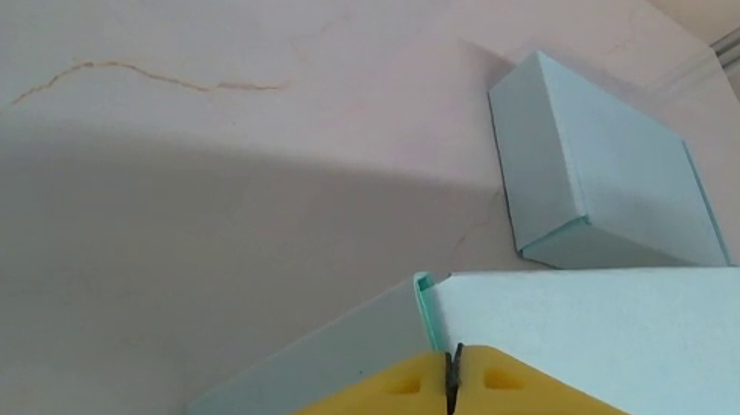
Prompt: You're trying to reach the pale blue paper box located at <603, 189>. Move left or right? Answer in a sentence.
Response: Relative to my fingers, the pale blue paper box located at <603, 189> is on my right.

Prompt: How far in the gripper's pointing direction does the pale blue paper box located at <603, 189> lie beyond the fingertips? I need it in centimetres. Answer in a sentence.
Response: For the fingertips to be even with the pale blue paper box located at <603, 189>, the arm must advance 17.4 centimeters.

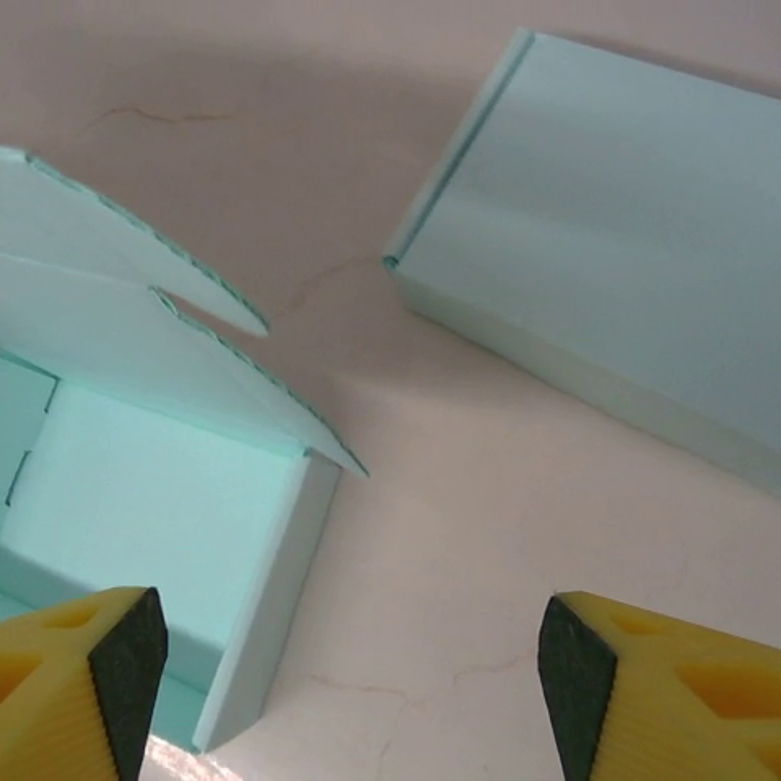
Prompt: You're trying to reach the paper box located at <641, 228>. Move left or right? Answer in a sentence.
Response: Relative to my fingers, the paper box located at <641, 228> is on my right.

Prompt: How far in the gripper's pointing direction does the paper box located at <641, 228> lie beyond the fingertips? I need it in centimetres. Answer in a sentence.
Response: For the fingertips to be even with the paper box located at <641, 228>, the arm must advance 13.4 centimeters.

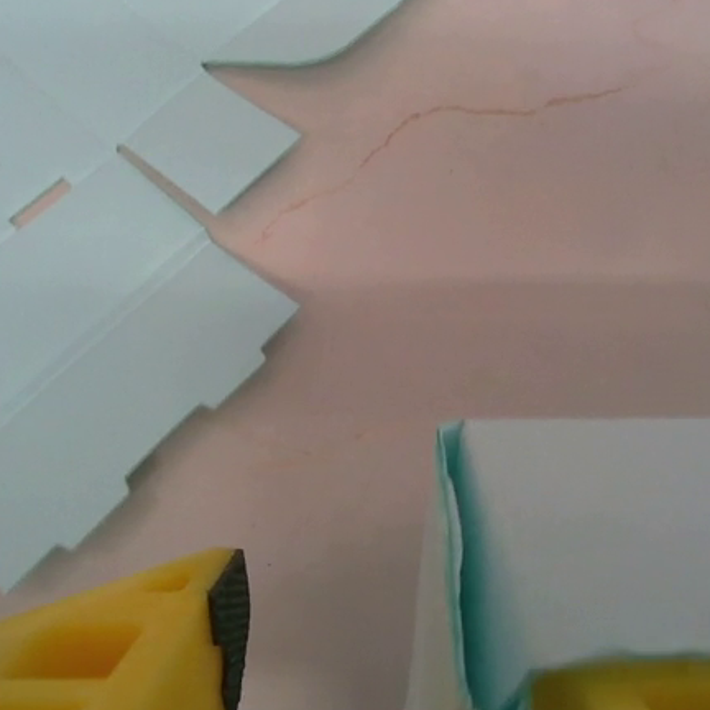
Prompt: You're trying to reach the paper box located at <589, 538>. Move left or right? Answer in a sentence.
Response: Relative to my fingers, the paper box located at <589, 538> is on my right.

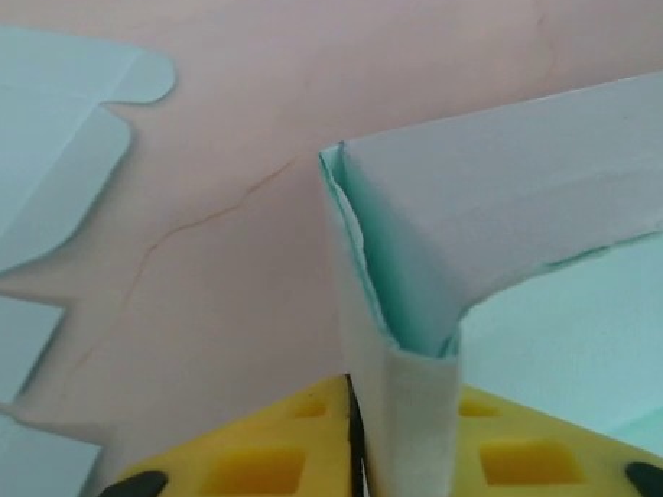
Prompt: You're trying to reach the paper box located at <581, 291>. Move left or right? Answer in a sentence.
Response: Relative to my fingers, the paper box located at <581, 291> is on my right.

